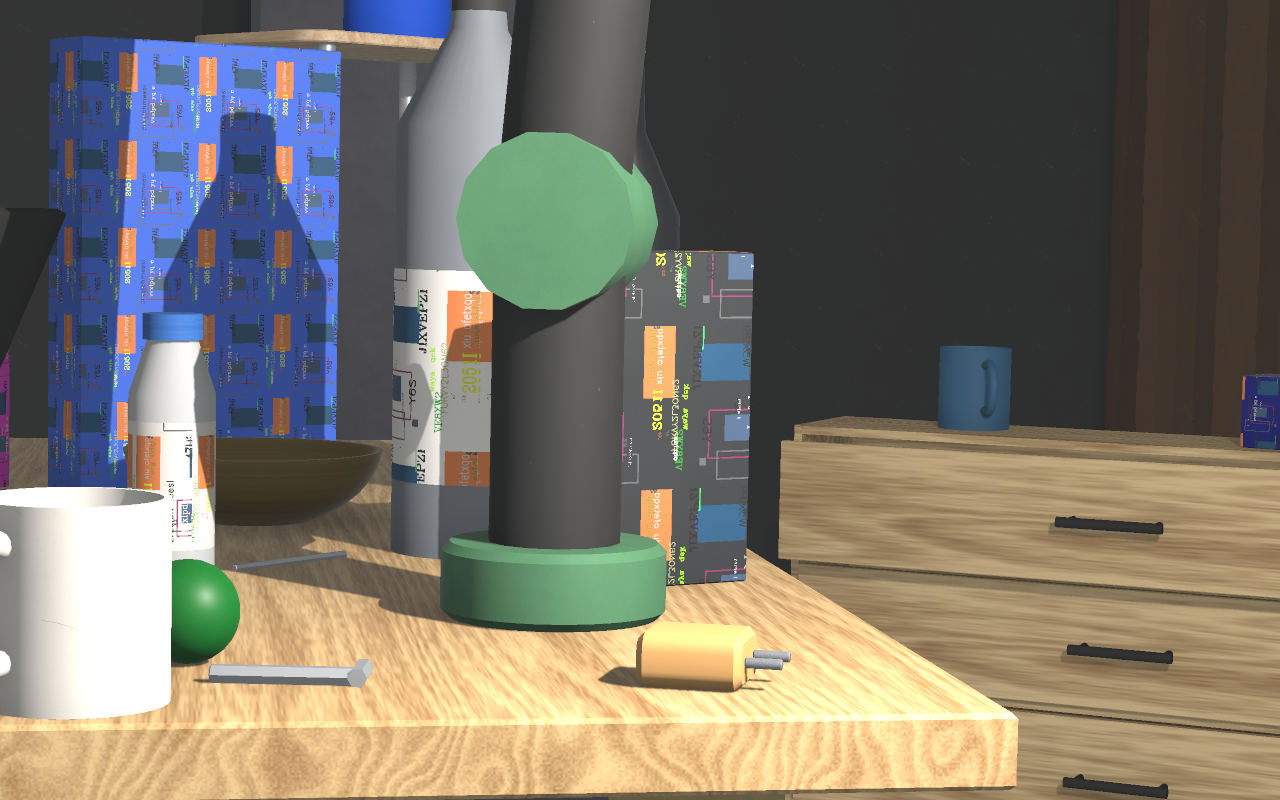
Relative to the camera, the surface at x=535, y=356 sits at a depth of 4 feet.
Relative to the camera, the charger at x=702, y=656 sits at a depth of 3 feet.
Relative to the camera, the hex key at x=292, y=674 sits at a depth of 3 feet.
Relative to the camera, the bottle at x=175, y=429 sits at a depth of 4 feet.
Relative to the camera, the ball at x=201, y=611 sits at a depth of 3 feet.
